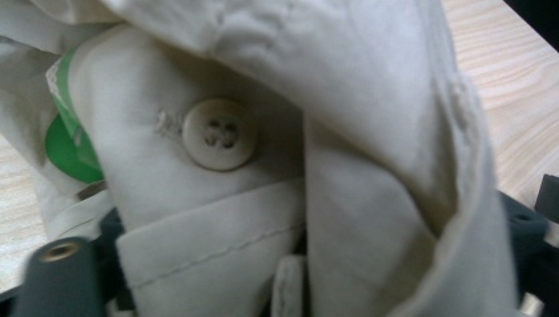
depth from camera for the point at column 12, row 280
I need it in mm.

around 81 mm

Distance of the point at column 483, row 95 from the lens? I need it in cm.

around 21.4 cm

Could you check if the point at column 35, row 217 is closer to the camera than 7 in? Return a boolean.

true

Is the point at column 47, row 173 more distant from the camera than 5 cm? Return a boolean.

true

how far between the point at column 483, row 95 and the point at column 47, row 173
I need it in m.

around 0.263 m

